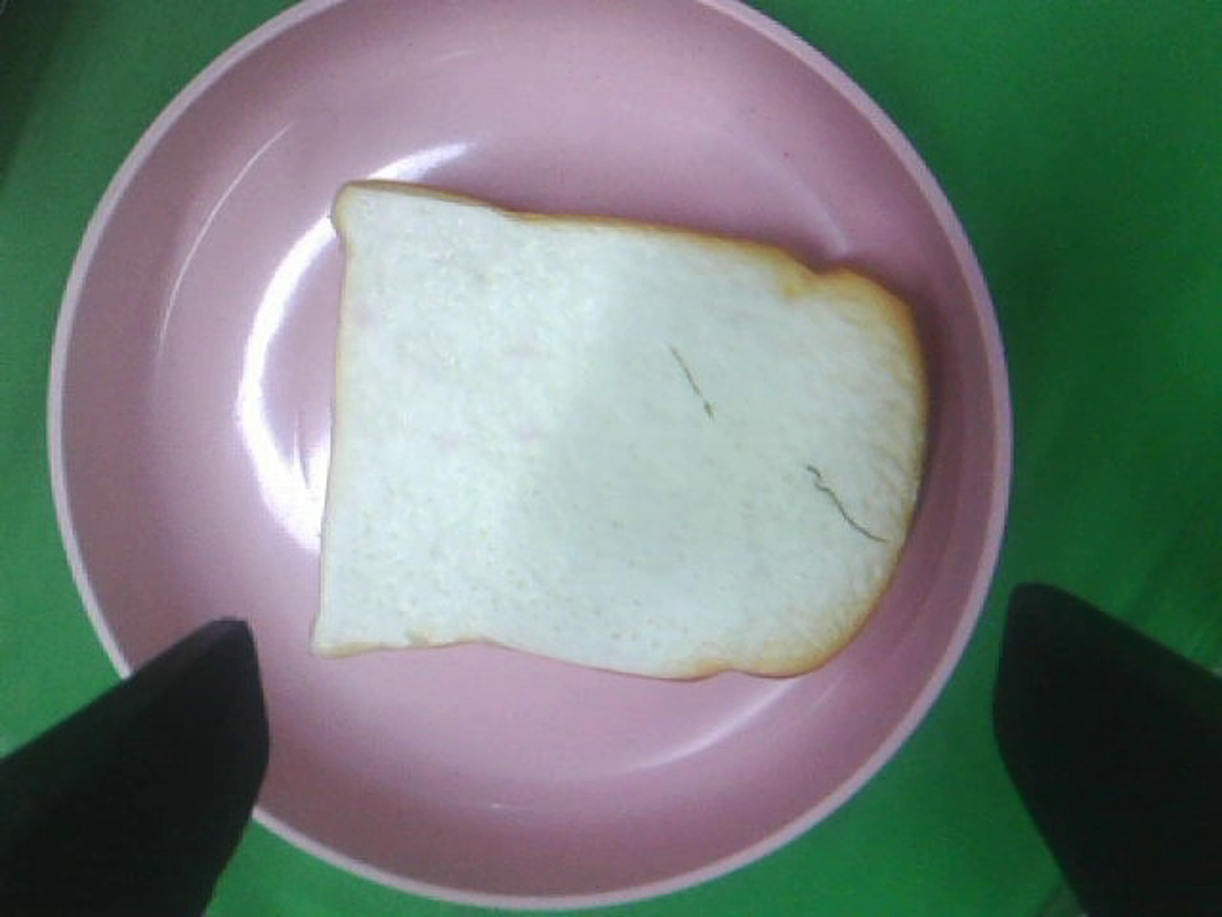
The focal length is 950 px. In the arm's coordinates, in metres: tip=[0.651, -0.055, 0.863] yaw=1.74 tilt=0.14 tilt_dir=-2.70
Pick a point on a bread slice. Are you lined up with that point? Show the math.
Bread slice: at (631, 444)
Going straight down, the gripper lands at: (617, 468)
Gap right in the image ~ 0.003 m
Gap up in the image ~ 0.006 m
Image right, in the arm's axes = (cos(yaw), sin(yaw)) = (cos(1.74), sin(1.74)) = (-0.168, 0.986)
Image up, in the arm's axes = (-sin(yaw), cos(yaw)) = (-0.986, -0.168)
Move = gap right * image right + gap up * image up = 0.003 * (-0.168, 0.986) + 0.006 * (-0.986, -0.168) = (-0.006, 0.002) m
New position = tip + move = (0.651, -0.055) + (-0.006, 0.002) = (0.645, -0.053) m
Distance to move = sqrt((-0.006)**2 + 0.002**2) = 0.006 m
Lined up (within 0.02 m)? 0.006 < 0.02, so yes
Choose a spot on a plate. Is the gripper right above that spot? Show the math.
Plate: at (485, 774)
Going straight down, the gripper lands at: (617, 468)
Gap right in the image ~ -0.031 m
Gap up in the image ~ -0.082 m
Image right, in the arm's axes = (cos(yaw), sin(yaw)) = (cos(1.74), sin(1.74)) = (-0.168, 0.986)
Image up, in the arm's axes = (-sin(yaw), cos(yaw)) = (-0.986, -0.168)
Move = gap right * image right + gap up * image up = -0.031 * (-0.168, 0.986) + (-0.082) * (-0.986, -0.168) = (0.086, -0.017) m
New position = tip + move = (0.651, -0.055) + (0.086, -0.017) = (0.737, -0.072) m
Distance to move = sqrt(0.086**2 + (-0.017)**2) = 0.088 m
Lined up (within 0.02 m)? 0.088 >= 0.02, so no
